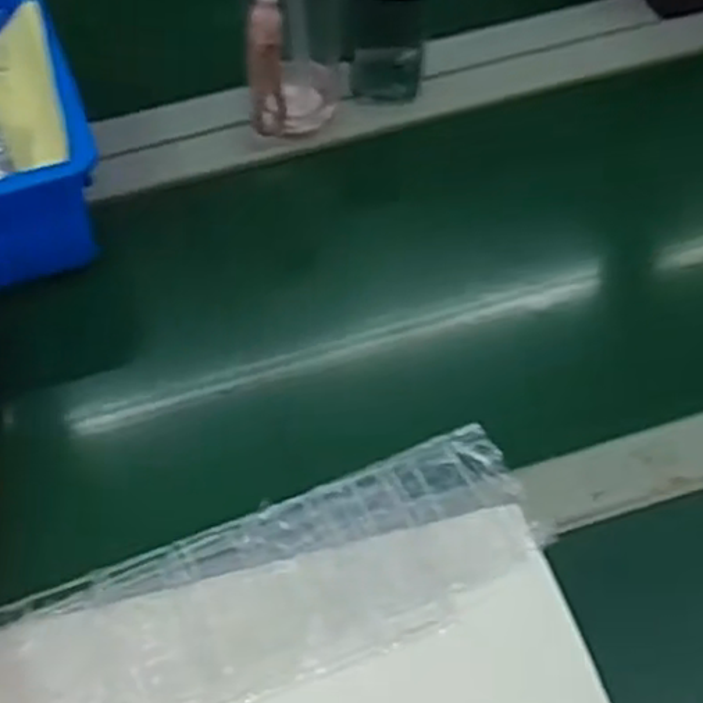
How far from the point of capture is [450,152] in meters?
1.117

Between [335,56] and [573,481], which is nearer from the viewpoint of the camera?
[573,481]

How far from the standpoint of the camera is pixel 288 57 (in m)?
0.679

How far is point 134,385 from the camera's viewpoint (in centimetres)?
78.6

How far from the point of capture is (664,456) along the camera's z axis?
564mm

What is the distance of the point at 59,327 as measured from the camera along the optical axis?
661 mm

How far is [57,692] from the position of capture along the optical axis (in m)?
0.437

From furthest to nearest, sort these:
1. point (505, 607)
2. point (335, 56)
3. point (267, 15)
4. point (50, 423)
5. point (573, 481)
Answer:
point (50, 423) > point (335, 56) > point (267, 15) > point (573, 481) > point (505, 607)

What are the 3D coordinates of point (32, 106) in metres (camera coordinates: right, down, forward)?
(-0.215, -0.164, 0.621)

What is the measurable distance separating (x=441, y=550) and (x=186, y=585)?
13.8 cm

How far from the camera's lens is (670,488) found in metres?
0.544

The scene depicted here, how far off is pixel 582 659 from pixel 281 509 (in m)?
0.174

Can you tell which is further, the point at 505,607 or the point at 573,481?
the point at 573,481

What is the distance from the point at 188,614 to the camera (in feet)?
1.519

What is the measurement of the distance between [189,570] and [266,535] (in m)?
0.045

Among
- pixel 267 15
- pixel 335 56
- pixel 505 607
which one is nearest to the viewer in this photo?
pixel 505 607

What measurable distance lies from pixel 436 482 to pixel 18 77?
39.6 centimetres

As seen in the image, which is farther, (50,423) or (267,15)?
(50,423)

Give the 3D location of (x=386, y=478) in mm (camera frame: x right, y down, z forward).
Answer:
(19, 73, 522)

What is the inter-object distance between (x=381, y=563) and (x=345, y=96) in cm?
39.5

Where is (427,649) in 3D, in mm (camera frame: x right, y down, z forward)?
(38, 152, 463)

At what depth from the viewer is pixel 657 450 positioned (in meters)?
0.568

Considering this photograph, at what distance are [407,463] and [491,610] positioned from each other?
9.8 cm
